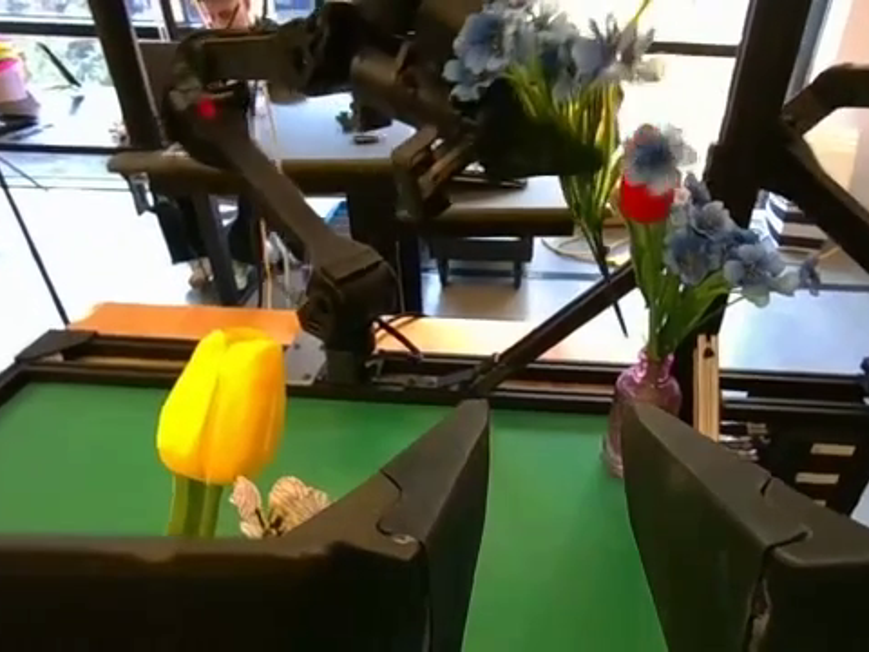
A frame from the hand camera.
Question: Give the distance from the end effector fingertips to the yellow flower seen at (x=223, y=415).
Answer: I'd put it at 0.103 m.

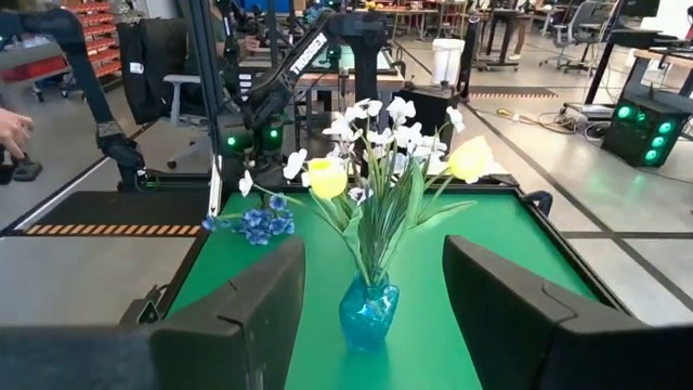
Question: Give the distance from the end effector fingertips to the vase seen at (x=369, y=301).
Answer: I'd put it at 0.375 m.

